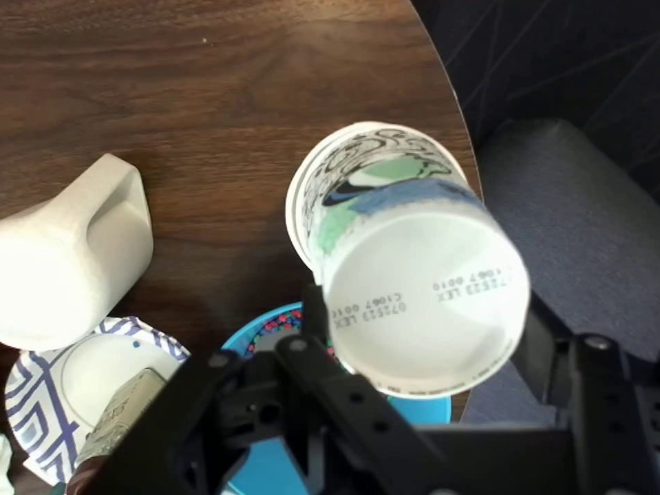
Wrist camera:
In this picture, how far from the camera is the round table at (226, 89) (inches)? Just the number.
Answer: 13.5
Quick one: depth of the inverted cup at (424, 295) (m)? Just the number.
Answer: 0.157
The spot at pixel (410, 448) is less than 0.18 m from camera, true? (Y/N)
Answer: Y
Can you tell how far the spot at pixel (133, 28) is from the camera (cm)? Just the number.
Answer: 32.9
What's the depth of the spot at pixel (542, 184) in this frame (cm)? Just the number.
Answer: 110.5
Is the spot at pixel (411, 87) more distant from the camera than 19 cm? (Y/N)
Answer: Y
